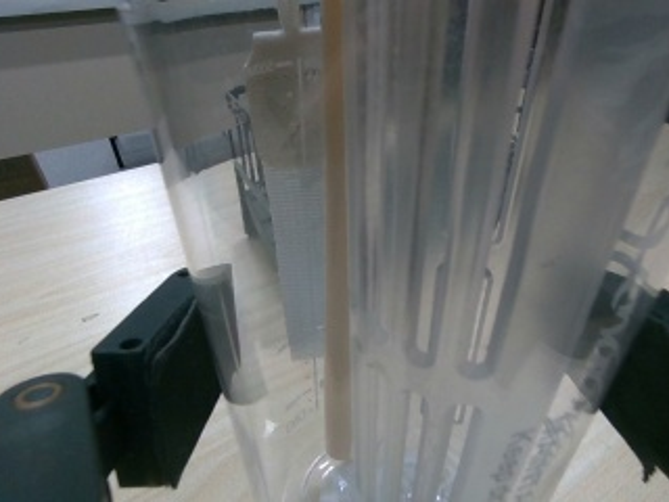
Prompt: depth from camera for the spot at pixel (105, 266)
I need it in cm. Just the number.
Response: 30.4

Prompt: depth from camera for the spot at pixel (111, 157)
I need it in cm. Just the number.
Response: 210.6

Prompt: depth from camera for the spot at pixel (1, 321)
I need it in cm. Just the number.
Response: 26.4

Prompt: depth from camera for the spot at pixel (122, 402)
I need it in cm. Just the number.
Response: 6.8

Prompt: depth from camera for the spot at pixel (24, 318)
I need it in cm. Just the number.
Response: 26.5

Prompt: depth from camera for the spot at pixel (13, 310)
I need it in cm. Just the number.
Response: 27.2

